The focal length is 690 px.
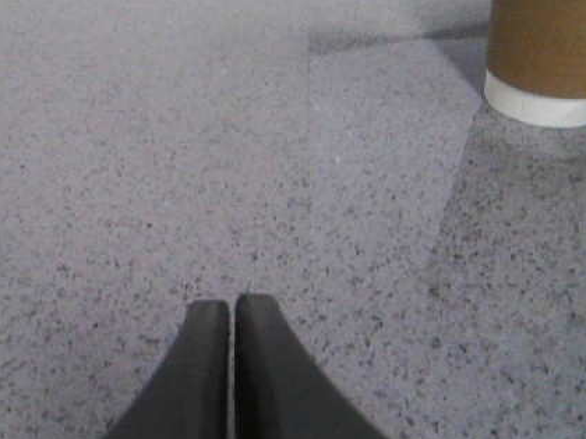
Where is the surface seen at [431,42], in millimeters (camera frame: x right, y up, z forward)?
(82, 105, 415)

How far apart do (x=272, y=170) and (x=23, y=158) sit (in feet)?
0.375

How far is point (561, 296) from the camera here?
0.806 feet

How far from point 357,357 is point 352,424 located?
14.0 centimetres

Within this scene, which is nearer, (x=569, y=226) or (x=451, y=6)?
(x=569, y=226)

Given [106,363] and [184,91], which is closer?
[106,363]

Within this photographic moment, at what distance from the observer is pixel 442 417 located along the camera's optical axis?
204 millimetres

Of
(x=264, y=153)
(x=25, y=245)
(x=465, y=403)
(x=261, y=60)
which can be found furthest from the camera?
(x=261, y=60)

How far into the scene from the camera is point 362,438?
0.079 meters

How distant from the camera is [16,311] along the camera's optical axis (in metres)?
0.229

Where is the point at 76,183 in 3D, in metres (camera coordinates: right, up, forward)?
(-0.093, 0.015, 0.290)

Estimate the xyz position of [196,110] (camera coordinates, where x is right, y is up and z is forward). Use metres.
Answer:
(-0.049, 0.055, 0.346)

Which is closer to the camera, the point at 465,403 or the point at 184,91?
the point at 465,403

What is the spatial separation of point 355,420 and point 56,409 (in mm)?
143

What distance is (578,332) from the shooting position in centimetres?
23.2

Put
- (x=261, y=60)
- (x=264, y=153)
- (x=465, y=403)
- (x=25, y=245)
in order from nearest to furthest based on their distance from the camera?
(x=465, y=403)
(x=25, y=245)
(x=264, y=153)
(x=261, y=60)

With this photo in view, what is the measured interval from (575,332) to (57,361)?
163 mm

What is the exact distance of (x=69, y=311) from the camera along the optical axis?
0.755 feet

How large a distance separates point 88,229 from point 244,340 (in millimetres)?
179

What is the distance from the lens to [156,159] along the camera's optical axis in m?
0.307

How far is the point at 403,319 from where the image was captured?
234mm

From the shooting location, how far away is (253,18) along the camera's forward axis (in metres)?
0.446

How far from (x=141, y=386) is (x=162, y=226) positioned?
0.076m
